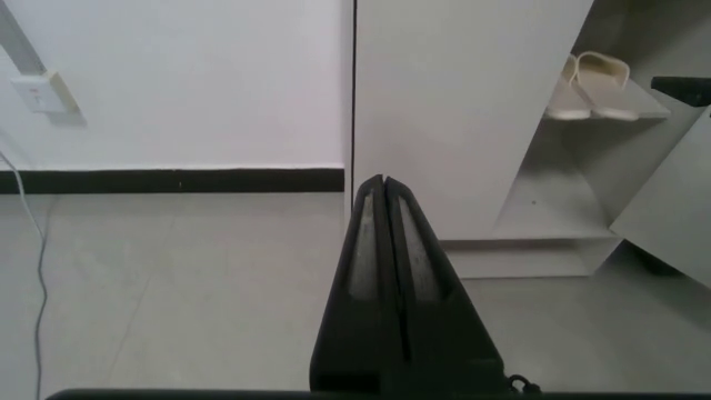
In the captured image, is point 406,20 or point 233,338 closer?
point 406,20

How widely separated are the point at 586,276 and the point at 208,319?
2.824 ft

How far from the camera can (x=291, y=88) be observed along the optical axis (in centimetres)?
78.0

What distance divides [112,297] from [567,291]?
1.01m

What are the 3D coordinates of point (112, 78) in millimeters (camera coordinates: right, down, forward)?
(-497, -259, 748)

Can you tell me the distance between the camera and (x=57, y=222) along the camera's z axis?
87.8cm

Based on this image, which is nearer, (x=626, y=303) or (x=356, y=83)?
(x=356, y=83)

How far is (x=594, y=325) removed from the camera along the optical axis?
2.546 ft

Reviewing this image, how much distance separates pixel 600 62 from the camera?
0.67 metres

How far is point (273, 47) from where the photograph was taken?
722 millimetres

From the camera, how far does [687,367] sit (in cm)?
72.9

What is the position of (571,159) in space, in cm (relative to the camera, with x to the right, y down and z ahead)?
(52.6, -10.3, 85.5)

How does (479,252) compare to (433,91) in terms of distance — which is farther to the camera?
(479,252)

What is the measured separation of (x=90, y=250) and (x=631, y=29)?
1.21 metres

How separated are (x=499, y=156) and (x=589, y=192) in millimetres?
380

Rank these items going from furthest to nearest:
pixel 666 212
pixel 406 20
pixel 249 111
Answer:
pixel 249 111 → pixel 666 212 → pixel 406 20

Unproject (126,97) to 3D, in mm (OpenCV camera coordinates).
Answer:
(-487, -228, 776)

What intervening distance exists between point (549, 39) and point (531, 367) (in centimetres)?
60.9

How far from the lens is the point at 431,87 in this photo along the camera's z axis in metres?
0.48

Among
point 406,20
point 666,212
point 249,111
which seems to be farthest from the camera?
point 249,111

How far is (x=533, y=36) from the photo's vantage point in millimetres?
442

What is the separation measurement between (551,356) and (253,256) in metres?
0.67

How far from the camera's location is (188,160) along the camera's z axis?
2.910ft
